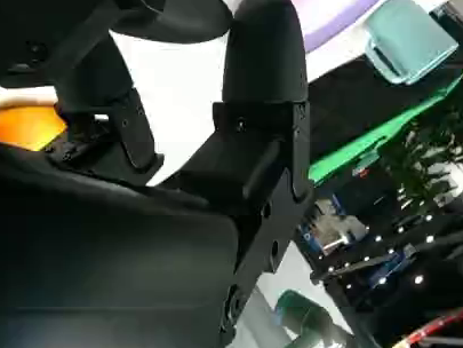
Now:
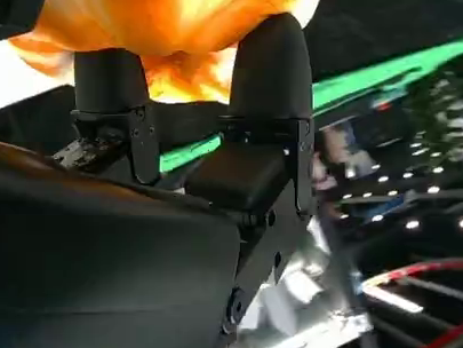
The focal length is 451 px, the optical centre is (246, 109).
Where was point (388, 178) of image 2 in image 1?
[381, 237]
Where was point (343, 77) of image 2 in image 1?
[322, 160]
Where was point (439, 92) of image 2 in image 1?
[411, 143]
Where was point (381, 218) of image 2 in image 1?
[385, 280]
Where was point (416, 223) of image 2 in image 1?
[421, 278]
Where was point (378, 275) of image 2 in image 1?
[399, 341]
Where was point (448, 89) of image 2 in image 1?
[418, 139]
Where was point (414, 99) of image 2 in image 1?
[389, 155]
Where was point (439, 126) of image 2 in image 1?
[418, 176]
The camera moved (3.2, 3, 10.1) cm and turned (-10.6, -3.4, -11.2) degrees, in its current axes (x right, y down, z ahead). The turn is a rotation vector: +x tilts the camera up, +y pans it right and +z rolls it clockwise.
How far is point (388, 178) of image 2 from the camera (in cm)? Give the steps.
Match in image 1: (381, 237)
Lens distortion: small
Corrected for the turn = (381, 237) rotated by (10.6, 3.4, 11.2) degrees = (386, 178)
Parallax in x = 386 - 388 = -2 px, too small to triangulate
Depth ~ 439.6 cm
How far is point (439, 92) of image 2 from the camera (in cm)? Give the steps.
Match in image 1: (411, 143)
Lens distortion: small
Corrected for the turn = (411, 143) rotated by (10.6, 3.4, 11.2) degrees = (439, 94)
Parallax in y = 94 - 92 = 2 px, too small to triangulate
Depth ~ 407.1 cm
